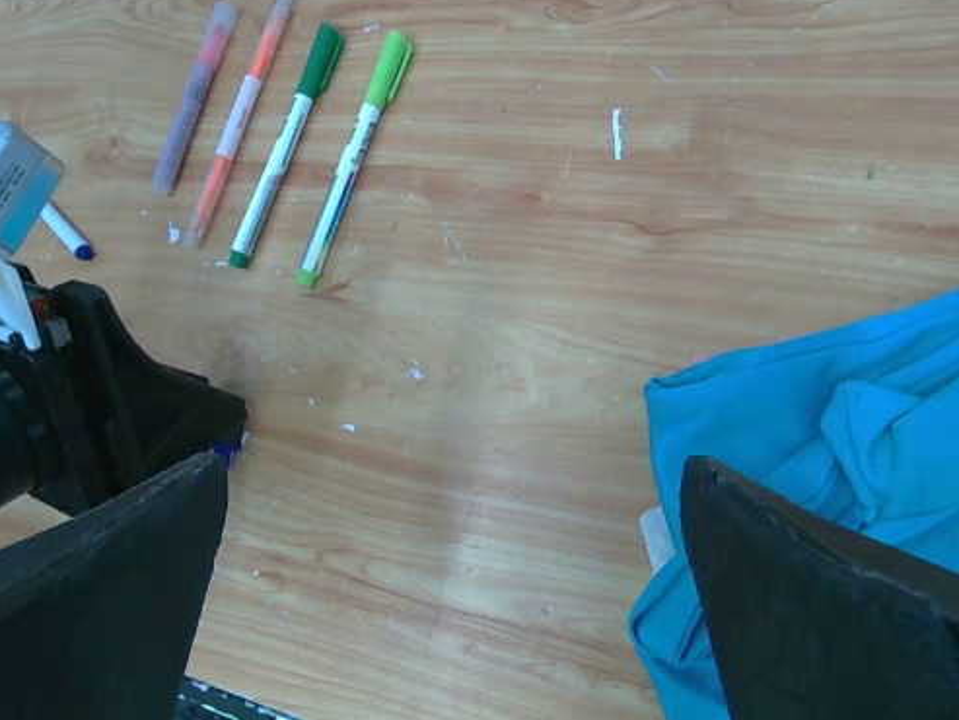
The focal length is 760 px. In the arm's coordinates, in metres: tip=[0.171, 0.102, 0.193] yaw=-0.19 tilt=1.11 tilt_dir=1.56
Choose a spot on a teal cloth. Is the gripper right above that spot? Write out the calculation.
Teal cloth: at (891, 417)
Going straight down, the gripper lands at: (591, 507)
Error right in the picture ≈ 0.109 m
Error up in the picture ≈ 0.026 m
Picture right, in the arm's axes = (cos(yaw), sin(yaw)) = (cos(-0.19), sin(-0.19)) = (0.982, -0.189)
Picture up, in the arm's axes = (-sin(yaw), cos(yaw)) = (0.189, 0.982)
Move = error right × picture right + error up × picture up = 0.109 × (0.982, -0.189) + 0.026 × (0.189, 0.982) = (0.112, 0.005) m
Goal = tip + move = (0.171, 0.102) + (0.112, 0.005) = (0.283, 0.107) m
Distance to move = √(0.112² + 0.005²) = 0.112 m
Lined up (within 0.02 m)? 0.112 ≥ 0.02, so no
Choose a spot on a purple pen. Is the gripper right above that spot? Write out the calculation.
Purple pen: at (195, 96)
Going straight down, the gripper lands at: (591, 507)
Error right in the picture ≈ -0.218 m
Error up in the picture ≈ 0.236 m
Picture right, in the arm's axes = (cos(yaw), sin(yaw)) = (cos(-0.19), sin(-0.19)) = (0.982, -0.189)
Picture up, in the arm's axes = (-sin(yaw), cos(yaw)) = (0.189, 0.982)
Move = error right × picture right + error up × picture up = -0.218 × (0.982, -0.189) + 0.236 × (0.189, 0.982) = (-0.169, 0.273) m
Goal = tip + move = (0.171, 0.102) + (-0.169, 0.273) = (0.002, 0.375) m
Distance to move = √((-0.169)² + 0.273²) = 0.321 m
Lined up (within 0.02 m)? 0.321 ≥ 0.02, so no
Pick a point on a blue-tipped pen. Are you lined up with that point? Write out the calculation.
Blue-tipped pen: at (61, 234)
Going straight down, the gripper lands at: (591, 507)
Error right in the picture ≈ -0.314 m
Error up in the picture ≈ 0.166 m
Picture right, in the arm's axes = (cos(yaw), sin(yaw)) = (cos(-0.19), sin(-0.19)) = (0.982, -0.189)
Picture up, in the arm's axes = (-sin(yaw), cos(yaw)) = (0.189, 0.982)
Move = error right × picture right + error up × picture up = -0.314 × (0.982, -0.189) + 0.166 × (0.189, 0.982) = (-0.277, 0.222) m
Goal = tip + move = (0.171, 0.102) + (-0.277, 0.222) = (-0.106, 0.324) m
Distance to move = √((-0.277)² + 0.222²) = 0.355 m
Lined up (within 0.02 m)? 0.355 ≥ 0.02, so no
